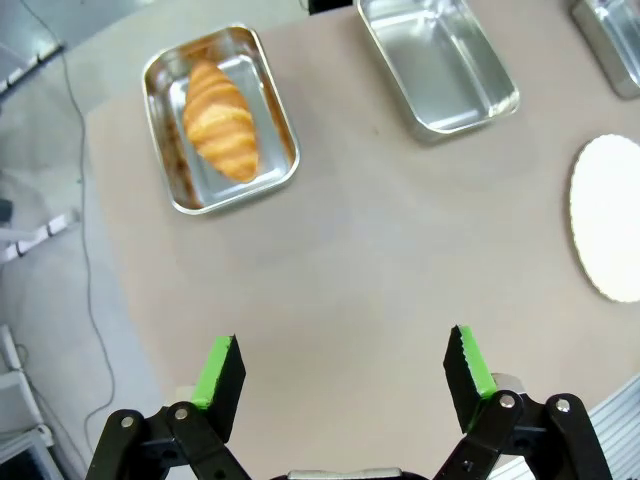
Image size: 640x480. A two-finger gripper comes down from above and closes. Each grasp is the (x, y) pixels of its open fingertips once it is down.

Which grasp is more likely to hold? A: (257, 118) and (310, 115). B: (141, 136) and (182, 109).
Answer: B

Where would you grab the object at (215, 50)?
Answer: [[142, 135], [184, 122]]

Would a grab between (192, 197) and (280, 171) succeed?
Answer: No

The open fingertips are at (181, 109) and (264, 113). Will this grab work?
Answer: Yes

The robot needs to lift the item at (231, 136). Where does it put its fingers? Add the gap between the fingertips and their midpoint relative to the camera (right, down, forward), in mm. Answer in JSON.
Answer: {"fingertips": [[179, 137], [258, 102]], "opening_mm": 82, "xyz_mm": [-96, -118, 318]}

